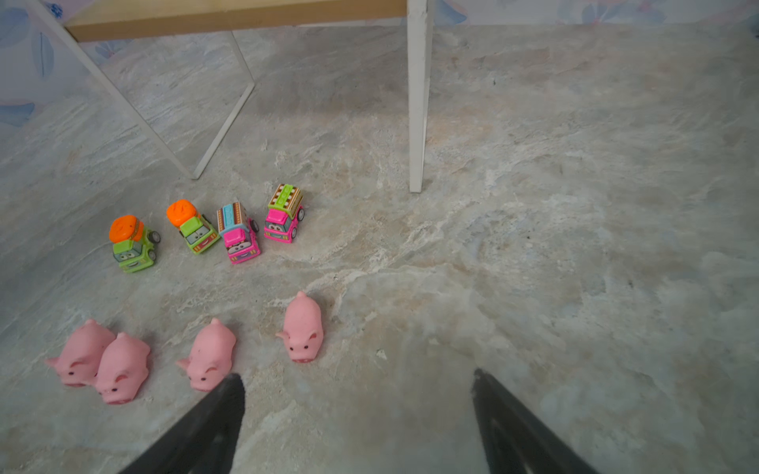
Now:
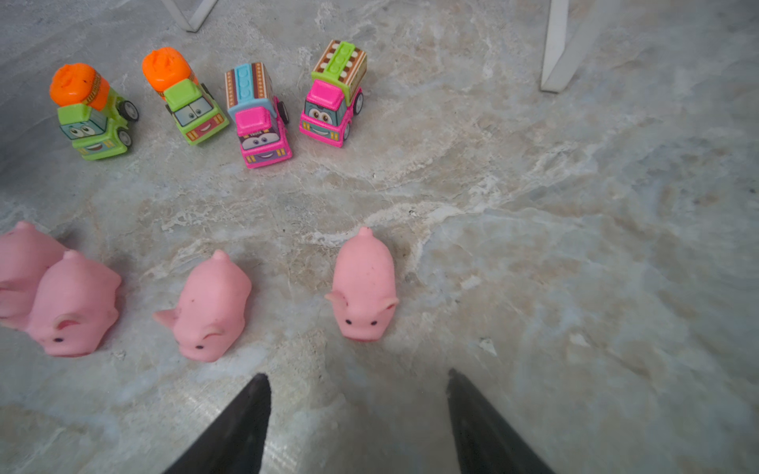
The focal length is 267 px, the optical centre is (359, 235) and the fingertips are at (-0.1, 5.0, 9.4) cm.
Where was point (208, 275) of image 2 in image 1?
[208, 333]
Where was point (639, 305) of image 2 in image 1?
[467, 314]
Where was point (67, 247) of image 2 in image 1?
[115, 332]
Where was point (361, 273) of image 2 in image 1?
[298, 318]
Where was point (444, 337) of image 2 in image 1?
[355, 353]
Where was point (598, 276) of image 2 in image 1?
[444, 301]
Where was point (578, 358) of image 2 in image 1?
[433, 353]
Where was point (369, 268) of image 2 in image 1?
[302, 314]
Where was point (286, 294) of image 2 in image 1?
[258, 341]
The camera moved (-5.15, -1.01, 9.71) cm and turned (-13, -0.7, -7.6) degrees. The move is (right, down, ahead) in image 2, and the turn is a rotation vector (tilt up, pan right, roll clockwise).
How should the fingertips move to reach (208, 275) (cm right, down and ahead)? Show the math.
Same point in image 1: (208, 333)
Lens distortion: small, but non-square pixels can throw off triangulation
Depth ≈ 13.0 cm
Right of the camera ≈ -7.3 cm
Down from the camera ≈ 1.8 cm
From the fingertips = (right, down, depth) - fingertips = (-7.3, 1.8, 13.0) - (-0.1, 5.0, 9.4) = (-7.2, -3.2, 3.6) cm
Would closing now pinch that exact spot? no
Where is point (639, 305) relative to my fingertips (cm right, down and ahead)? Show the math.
Same point in image 1: (467, 314)
Lens distortion: small
With the camera's turn undone = (467, 314) rotated by (13, 0.7, 7.6) degrees = (459, 265)
Shift in x = 459 - 639 = -180 px
Pixels from centre = 459 - 359 = 100 px
Depth = (focal length · move right - pixels from centre · move ahead) / shift = (267 · (-5.15) - 100 · 9.71) / (-180) = (-1375.05 - 971) / (-180) = -2346.05 / (-180) = 13.0 cm
Right of the camera ≈ 13.7 cm
Down from the camera ≈ 3.2 cm
From the fingertips = (right, down, depth) - fingertips = (13.7, 3.2, 13.0) - (-0.1, 5.0, 9.4) = (13.8, -1.8, 3.6) cm
Would closing now pinch that exact spot? no
